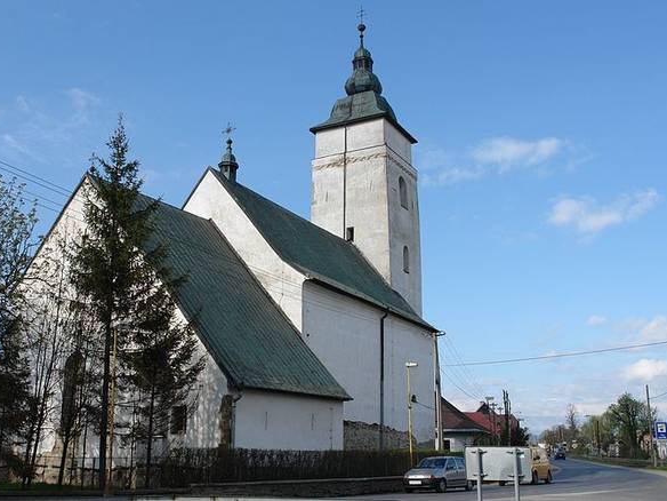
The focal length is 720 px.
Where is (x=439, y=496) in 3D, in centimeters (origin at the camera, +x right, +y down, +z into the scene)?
(308, 718, 2103)

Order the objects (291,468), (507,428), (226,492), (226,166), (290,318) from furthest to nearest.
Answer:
(507,428), (226,166), (290,318), (291,468), (226,492)

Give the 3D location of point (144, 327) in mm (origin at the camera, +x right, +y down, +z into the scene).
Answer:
(-4881, 1991, 18451)

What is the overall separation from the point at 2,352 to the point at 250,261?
11.0 m

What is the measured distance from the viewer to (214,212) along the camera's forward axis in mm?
29111

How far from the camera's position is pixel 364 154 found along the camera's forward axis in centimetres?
3802

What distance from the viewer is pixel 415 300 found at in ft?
129

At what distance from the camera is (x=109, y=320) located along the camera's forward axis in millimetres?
18166

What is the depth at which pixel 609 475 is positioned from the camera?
3893 cm

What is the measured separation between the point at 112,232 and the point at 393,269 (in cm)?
2098

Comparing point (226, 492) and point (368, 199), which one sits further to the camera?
point (368, 199)

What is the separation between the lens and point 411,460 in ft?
94.2

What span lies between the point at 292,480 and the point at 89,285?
8.02 meters

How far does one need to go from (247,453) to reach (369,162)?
2154cm

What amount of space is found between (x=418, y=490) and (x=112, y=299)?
1312cm

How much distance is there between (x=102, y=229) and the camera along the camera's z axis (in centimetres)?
1867

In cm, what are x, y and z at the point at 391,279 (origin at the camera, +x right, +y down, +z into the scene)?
(297, 150, 3708)

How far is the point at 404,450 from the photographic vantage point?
1146 inches

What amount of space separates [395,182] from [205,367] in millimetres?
20859

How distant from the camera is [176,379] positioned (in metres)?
18.8

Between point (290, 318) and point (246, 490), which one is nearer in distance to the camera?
point (246, 490)

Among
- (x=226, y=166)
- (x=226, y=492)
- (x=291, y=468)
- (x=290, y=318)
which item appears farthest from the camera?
(x=226, y=166)

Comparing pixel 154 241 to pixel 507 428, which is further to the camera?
pixel 507 428
